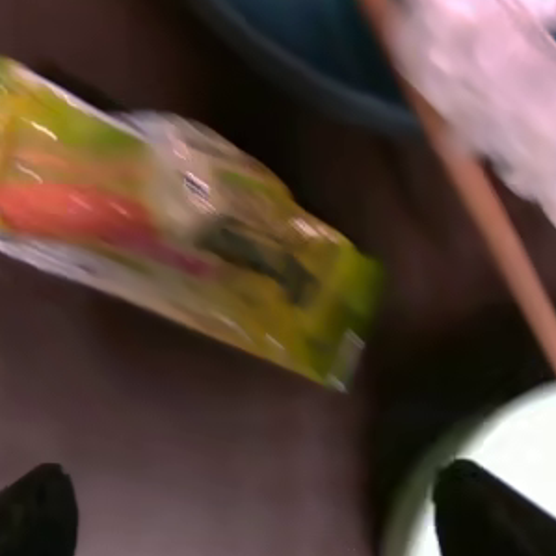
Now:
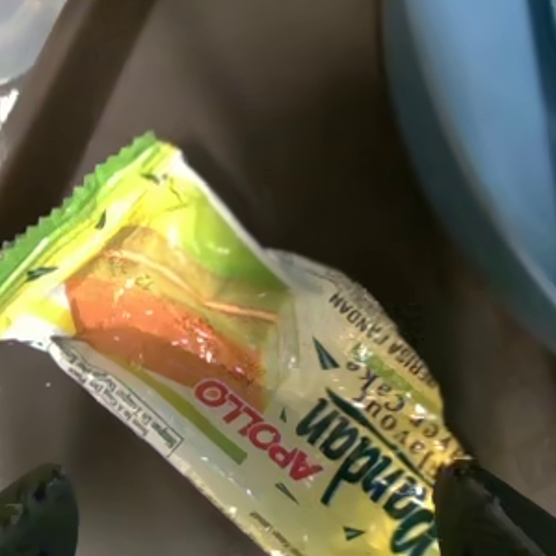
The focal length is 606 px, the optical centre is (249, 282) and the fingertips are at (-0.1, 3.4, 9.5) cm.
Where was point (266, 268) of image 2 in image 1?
[122, 132]
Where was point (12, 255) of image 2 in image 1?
out of view
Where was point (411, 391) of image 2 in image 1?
[265, 189]
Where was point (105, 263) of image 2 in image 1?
[5, 167]
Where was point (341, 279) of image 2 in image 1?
[180, 121]
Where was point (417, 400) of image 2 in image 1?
[272, 196]
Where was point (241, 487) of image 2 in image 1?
[156, 290]
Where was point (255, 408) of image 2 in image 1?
[154, 238]
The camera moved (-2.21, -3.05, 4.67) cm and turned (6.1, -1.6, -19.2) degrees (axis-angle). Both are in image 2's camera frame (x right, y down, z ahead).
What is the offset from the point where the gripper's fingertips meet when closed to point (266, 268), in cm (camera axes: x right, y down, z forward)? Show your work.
Match in image 1: (122, 132)
Lens distortion: small
Without the rotation = (122, 132) rotated by (-6.1, 1.6, 19.2) degrees = (186, 169)
Shift in y = 169 - 268 = -99 px
Pixels from centre = 169 - 282 = -113 px
Depth = (focal length × move down - pixels from centre × move ahead) / shift = (606 × (-3.05) - (-113) × 4.67) / (-99) = (-1848.3 - (-527.71)) / (-99) = -1320.59 / (-99) = 13.3 cm
Right of the camera = (x - centre x) × depth / focal length = (266 - 249) × 13.3 / 606 = 0.4 cm
Down from the camera = (y - centre y) × depth / focal length = (268 - 282) × 13.3 / 606 = -0.3 cm
Offset = (right, down, depth) - fingertips = (0.4, -0.3, 13.3) - (-0.1, 3.4, 9.5) = (0.5, -3.7, 3.8) cm
Would closing now pinch that exact spot? no
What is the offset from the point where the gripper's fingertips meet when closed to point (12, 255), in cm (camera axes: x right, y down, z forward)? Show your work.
Match in image 1: out of view, so can't triangulate
Depth by eye ≈ 11.7 cm
Right of the camera = (x - centre x) × depth / focal length = (12 - 249) × 11.7 / 606 = -4.6 cm
Down from the camera = (y - centre y) × depth / focal length = (255 - 282) × 11.7 / 606 = -0.5 cm
Offset = (right, down, depth) - fingertips = (-4.6, -0.5, 11.7) - (-0.1, 3.4, 9.5) = (-4.5, -3.9, 2.2) cm
Would closing now pinch that exact spot? no
